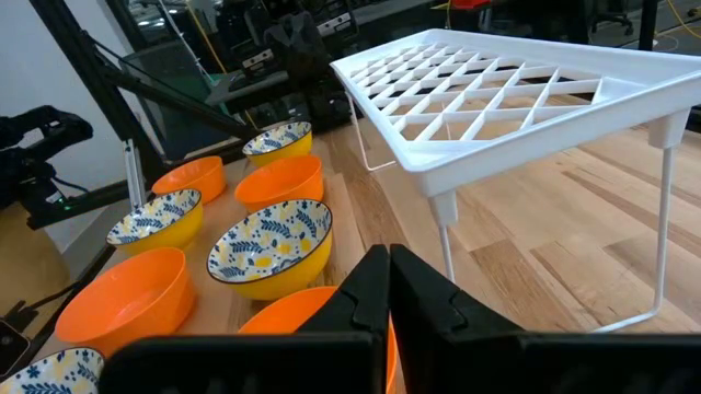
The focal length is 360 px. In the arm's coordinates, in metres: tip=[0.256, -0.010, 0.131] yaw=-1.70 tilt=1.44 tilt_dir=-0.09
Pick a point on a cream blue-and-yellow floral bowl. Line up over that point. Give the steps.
Cream blue-and-yellow floral bowl: pixel (268, 255)
Going straight down, the gripper lands: below the picture
Error right in the picture ≈ -0.156 m
Error up in the picture ≈ 0.220 m
Picture right, in the arm's axes = (cos(yaw), sin(yaw)) = (cos(-1.70), sin(-1.70)) = (-0.129, -0.992)
Picture up, in the arm's axes = (-sin(yaw), cos(yaw)) = (0.992, -0.129)
Move = error right × picture right + error up × picture up = -0.156 × (-0.129, -0.992) + 0.220 × (0.992, -0.129) = (0.238, 0.126) m
New position = tip + move = (0.256, -0.010) + (0.238, 0.126) = (0.494, 0.116) m
Length of the move = √(0.238² + 0.126²) = 0.269 m
Lined up before moving (within 0.02 m)? 0.269 ≥ 0.02, so no
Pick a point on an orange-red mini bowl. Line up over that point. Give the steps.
Orange-red mini bowl: pixel (145, 316)
Going straight down, the gripper lands: below the picture
Error right in the picture ≈ -0.240 m
Error up in the picture ≈ 0.132 m
Picture right, in the arm's axes = (cos(yaw), sin(yaw)) = (cos(-1.70), sin(-1.70)) = (-0.129, -0.992)
Picture up, in the arm's axes = (-sin(yaw), cos(yaw)) = (0.992, -0.129)
Move = error right × picture right + error up × picture up = -0.240 × (-0.129, -0.992) + 0.132 × (0.992, -0.129) = (0.162, 0.221) m
New position = tip + move = (0.256, -0.010) + (0.162, 0.221) = (0.418, 0.211) m
Length of the move = √(0.162² + 0.221²) = 0.274 m
Lined up before moving (within 0.02 m)? 0.274 ≥ 0.02, so no
